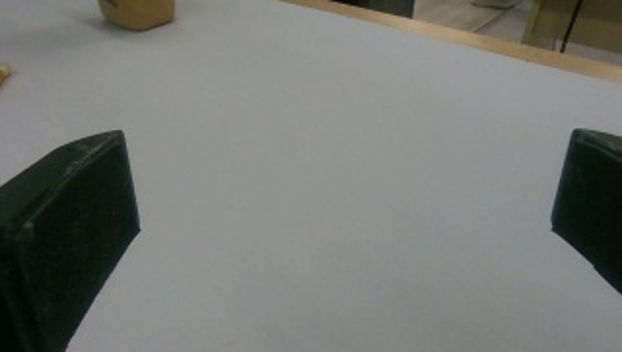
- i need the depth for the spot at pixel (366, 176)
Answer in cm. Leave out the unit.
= 25.4
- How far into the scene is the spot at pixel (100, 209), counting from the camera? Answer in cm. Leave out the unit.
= 7.9
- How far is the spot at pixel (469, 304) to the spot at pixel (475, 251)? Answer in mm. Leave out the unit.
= 32
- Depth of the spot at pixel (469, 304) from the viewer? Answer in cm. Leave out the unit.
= 18.4
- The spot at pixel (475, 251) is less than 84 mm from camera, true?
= no
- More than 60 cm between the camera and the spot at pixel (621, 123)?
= no
